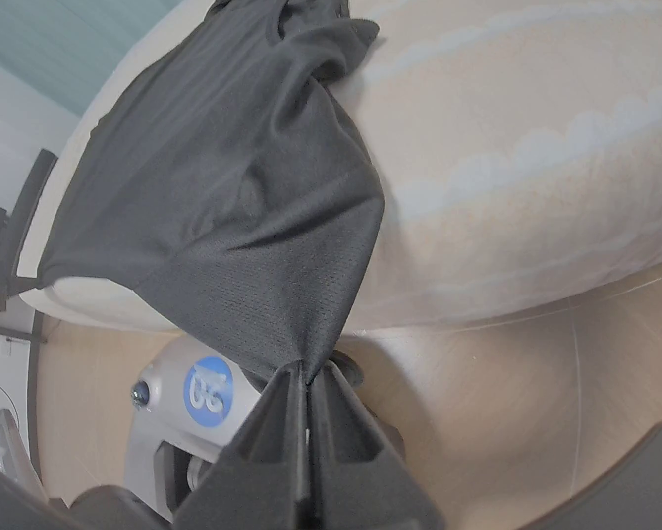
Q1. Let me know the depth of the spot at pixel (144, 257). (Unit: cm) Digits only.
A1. 15

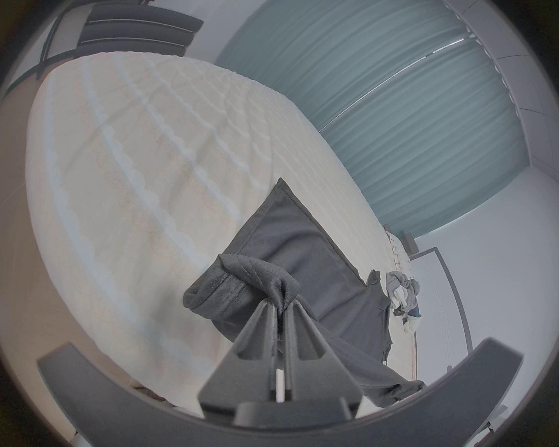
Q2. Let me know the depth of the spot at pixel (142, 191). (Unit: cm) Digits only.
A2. 12

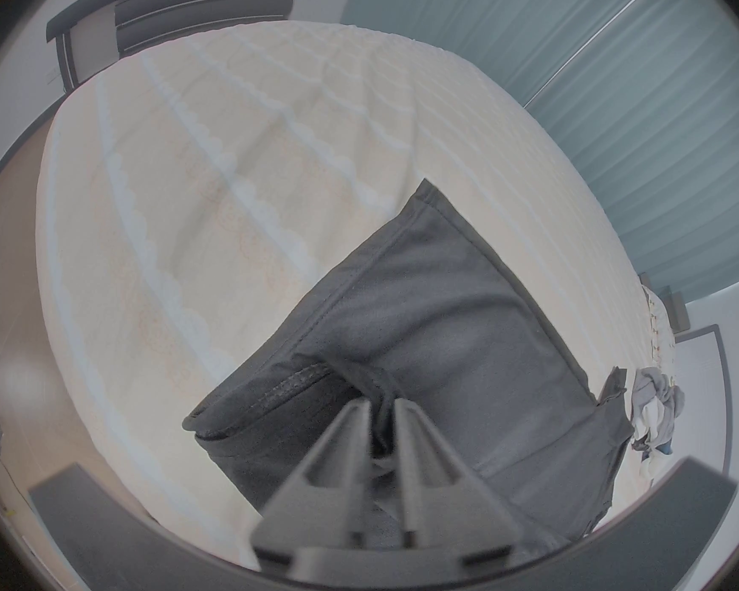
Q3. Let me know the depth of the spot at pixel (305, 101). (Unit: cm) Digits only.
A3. 18

